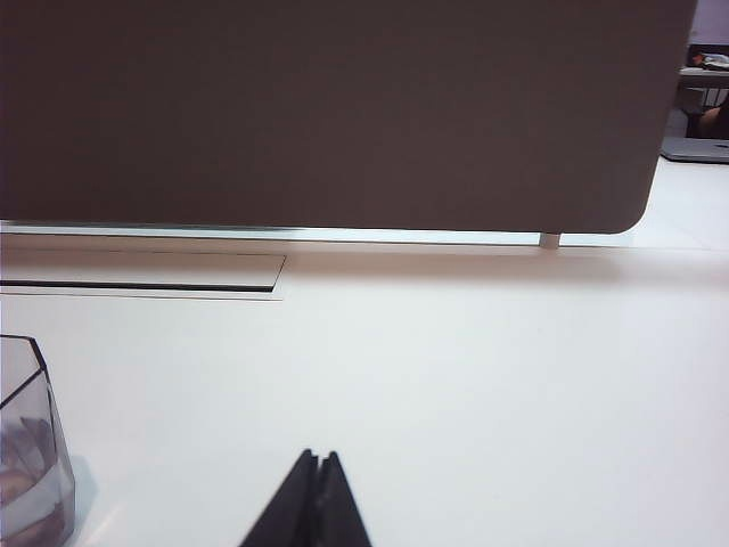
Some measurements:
gap between jaw tips and the mug at (33, 450)?
Options: 0.34 m | 0.20 m | 0.56 m | 0.94 m
Answer: 0.20 m
